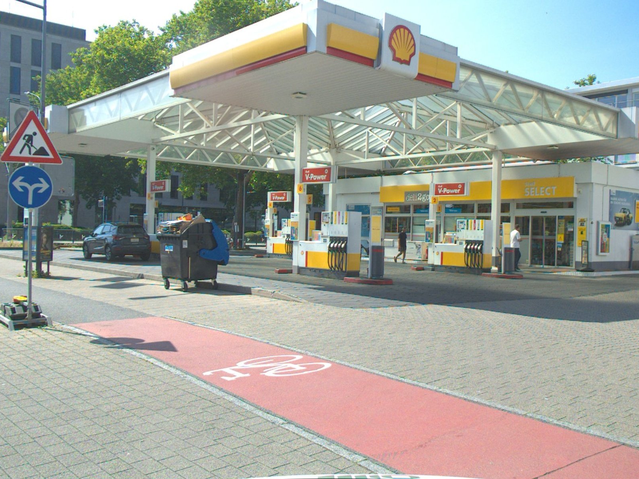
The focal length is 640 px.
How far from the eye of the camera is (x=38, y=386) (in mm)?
6242

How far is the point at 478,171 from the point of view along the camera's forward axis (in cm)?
2980

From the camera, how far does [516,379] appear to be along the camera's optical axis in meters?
6.29

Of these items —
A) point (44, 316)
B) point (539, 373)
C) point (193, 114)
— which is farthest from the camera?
point (193, 114)

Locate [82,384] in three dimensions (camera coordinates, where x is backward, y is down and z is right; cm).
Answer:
(-631, 134, -230)

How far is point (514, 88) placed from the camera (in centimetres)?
1965

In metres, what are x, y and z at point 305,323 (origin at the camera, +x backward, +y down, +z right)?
(-9.64, 1.20, -0.20)

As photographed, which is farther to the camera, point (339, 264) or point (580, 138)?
point (580, 138)

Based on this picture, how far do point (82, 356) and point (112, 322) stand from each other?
2.37 meters

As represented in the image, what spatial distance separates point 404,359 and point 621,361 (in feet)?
7.72

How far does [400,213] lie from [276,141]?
7.47m

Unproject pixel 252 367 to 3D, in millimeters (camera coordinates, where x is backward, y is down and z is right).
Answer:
(-6917, 1306, -712)

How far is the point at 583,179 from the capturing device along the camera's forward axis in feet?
84.9

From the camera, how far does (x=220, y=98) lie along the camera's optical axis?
61.2ft

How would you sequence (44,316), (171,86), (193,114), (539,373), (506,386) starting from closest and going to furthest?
(506,386), (539,373), (44,316), (171,86), (193,114)

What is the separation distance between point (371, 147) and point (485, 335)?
96.4 feet

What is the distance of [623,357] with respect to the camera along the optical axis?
7.23 m

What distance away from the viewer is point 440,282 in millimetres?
19367

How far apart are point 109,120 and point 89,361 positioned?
889 inches

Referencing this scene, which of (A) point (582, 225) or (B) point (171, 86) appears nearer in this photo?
(B) point (171, 86)

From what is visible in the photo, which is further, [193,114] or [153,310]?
[193,114]

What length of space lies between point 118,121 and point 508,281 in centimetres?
1436

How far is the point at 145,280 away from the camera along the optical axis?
16764 millimetres
